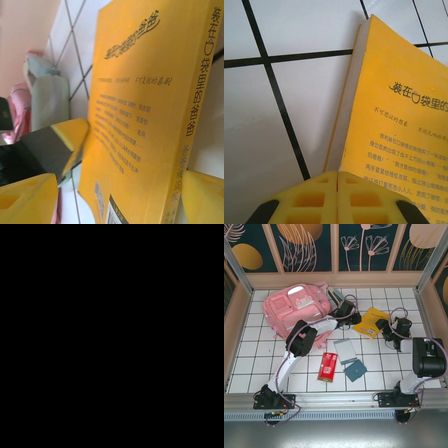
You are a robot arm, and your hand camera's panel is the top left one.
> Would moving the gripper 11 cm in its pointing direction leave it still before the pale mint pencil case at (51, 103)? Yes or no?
Yes
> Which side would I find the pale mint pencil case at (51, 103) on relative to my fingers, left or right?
left
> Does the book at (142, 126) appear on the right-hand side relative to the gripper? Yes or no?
Yes
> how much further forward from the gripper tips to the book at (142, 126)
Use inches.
1.5
